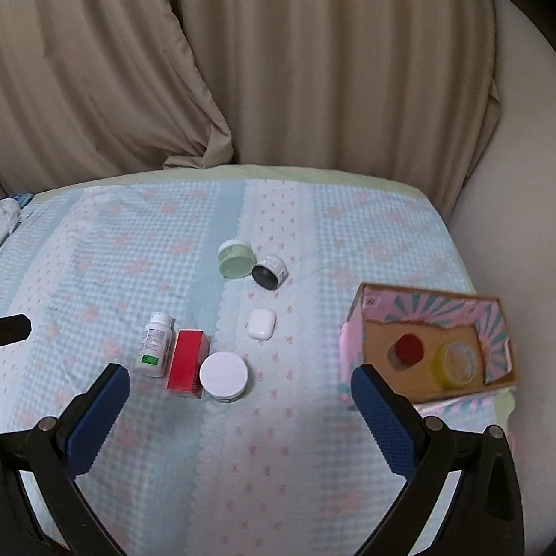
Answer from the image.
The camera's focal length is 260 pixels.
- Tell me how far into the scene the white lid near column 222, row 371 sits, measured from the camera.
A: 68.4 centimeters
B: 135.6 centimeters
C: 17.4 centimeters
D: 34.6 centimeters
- D
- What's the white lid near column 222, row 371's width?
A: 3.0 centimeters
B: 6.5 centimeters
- B
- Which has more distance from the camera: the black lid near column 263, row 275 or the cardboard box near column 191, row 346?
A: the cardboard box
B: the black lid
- B
